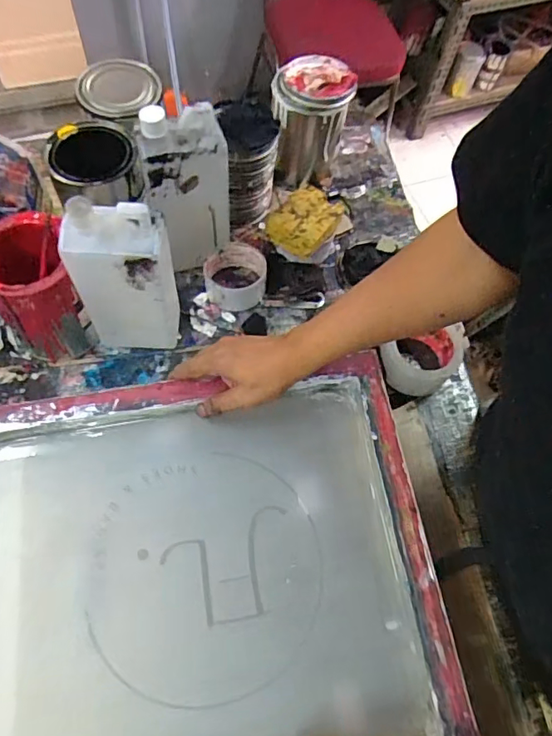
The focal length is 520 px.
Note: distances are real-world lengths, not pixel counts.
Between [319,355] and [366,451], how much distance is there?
137 millimetres

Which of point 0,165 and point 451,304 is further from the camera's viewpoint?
point 0,165

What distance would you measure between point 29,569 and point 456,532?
0.469 m

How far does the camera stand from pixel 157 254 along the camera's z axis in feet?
1.630

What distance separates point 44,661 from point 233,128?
627 millimetres

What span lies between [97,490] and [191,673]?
0.678 ft

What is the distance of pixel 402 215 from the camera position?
83.0cm

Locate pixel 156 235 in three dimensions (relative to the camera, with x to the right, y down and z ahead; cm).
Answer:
(-11.5, -12.8, 49.9)

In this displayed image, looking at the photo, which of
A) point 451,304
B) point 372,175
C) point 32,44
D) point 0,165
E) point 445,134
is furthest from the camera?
point 445,134

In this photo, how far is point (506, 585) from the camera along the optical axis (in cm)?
58.5

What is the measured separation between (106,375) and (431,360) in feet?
1.413

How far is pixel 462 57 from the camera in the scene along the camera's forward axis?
2.019 meters

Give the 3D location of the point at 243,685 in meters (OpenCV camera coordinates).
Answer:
(-0.030, 0.300, 0.486)

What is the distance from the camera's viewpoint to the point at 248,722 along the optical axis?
473 mm

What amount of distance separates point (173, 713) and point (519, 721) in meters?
0.351

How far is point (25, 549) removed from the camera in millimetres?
529

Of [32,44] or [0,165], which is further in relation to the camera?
[32,44]

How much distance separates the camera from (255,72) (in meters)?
1.827

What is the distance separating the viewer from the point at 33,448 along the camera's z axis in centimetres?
58.8

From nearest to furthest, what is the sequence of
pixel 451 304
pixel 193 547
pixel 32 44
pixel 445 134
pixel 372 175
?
pixel 451 304 → pixel 193 547 → pixel 372 175 → pixel 32 44 → pixel 445 134

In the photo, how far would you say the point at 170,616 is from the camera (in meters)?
0.514

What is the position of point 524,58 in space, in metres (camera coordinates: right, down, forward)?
(1.084, -1.348, 2.246)

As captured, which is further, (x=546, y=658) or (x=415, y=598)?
(x=546, y=658)
